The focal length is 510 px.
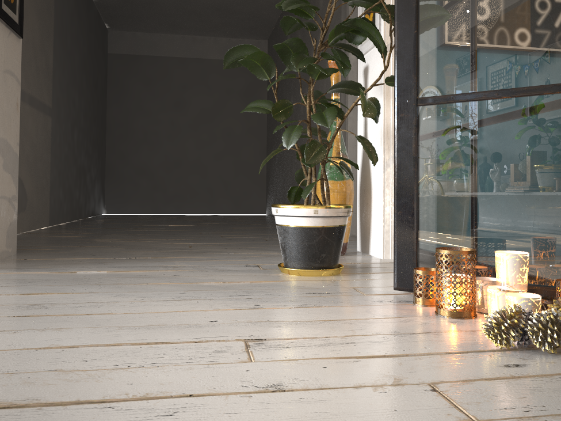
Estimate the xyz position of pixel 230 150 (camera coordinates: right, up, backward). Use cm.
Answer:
(-85, 102, -858)

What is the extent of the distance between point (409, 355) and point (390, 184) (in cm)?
171

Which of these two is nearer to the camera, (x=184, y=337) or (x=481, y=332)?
(x=184, y=337)

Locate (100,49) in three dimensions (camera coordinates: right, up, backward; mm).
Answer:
(-2704, 2417, -7523)

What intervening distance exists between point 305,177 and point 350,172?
0.24 metres

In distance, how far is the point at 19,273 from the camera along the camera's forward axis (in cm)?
213

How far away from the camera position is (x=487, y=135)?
1.60 metres

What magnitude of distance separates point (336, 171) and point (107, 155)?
20.7 feet

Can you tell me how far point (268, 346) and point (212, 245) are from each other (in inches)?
89.2

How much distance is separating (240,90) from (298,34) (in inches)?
106

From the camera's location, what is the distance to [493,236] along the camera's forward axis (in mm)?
1600

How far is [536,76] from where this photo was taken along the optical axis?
1514 mm

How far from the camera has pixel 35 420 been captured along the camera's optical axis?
2.55ft

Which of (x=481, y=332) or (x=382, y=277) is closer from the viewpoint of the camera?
(x=481, y=332)

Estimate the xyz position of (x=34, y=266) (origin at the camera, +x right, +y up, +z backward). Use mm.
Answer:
(-1115, -254, -2331)

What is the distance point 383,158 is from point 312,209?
811mm

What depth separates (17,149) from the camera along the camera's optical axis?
2.77 m

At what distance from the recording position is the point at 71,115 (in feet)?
19.2

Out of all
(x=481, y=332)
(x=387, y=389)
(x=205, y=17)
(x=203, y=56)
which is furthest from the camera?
(x=203, y=56)

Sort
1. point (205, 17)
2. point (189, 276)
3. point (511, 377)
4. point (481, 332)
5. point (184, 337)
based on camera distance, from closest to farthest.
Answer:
point (511, 377) < point (184, 337) < point (481, 332) < point (189, 276) < point (205, 17)

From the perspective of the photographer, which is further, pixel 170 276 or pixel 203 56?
pixel 203 56

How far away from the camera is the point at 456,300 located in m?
1.41

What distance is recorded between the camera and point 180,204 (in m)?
8.46
